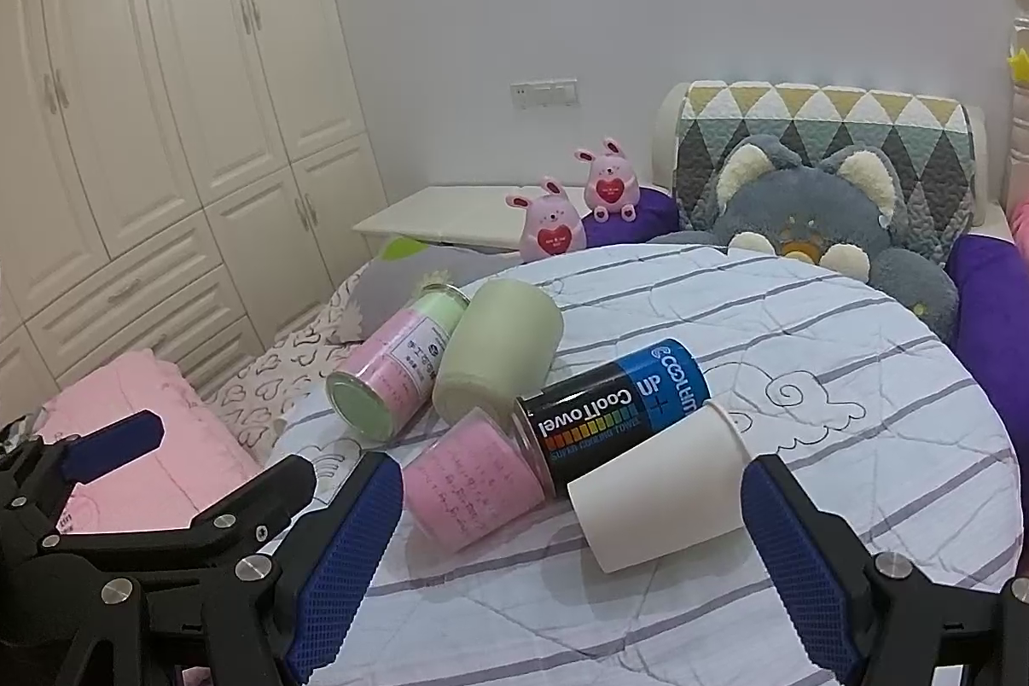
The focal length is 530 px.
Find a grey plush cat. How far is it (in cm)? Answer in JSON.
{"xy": [836, 215], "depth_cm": 85.5}
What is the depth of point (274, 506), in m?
0.136
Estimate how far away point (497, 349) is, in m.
0.362
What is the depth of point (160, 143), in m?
1.320
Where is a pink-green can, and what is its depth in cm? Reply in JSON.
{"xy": [381, 385], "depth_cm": 35.2}
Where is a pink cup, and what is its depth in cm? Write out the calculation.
Position in the image: (472, 480)
Opposite edges: (438, 440), (496, 529)
Size in pixels = sqrt((496 - 438)^2 + (529 - 440)^2) = 106 px
Physical size ≈ 5.9 cm
Distance = focal length * physical size / size in pixels = 530 * 5.9 / 106 = 29.5 cm
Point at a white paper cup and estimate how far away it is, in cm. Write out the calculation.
Position in the image: (665, 496)
Opposite edges: (585, 537), (748, 451)
Size in pixels = sqrt((748 - 585)^2 + (537 - 451)^2) = 184 px
Physical size ≈ 8.7 cm
Distance = focal length * physical size / size in pixels = 530 * 8.7 / 184 = 25.1 cm
